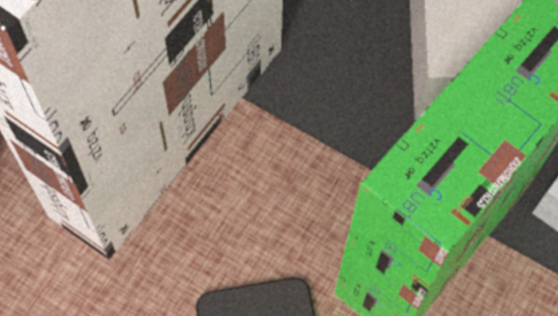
deeper object, the box seen at (467, 163) vs the spot at pixel (244, 162)	spot at pixel (244, 162)
depth margin the spot at pixel (246, 223) over the spot at pixel (133, 12) (centimeters)	20.2
the spot at pixel (405, 262) camera depth (centimeters)	56.6
camera depth of the spot at pixel (452, 62) (centimeters)	70.7
the box seen at (467, 163) to the spot at pixel (246, 223) dist (centimeters)	23.7
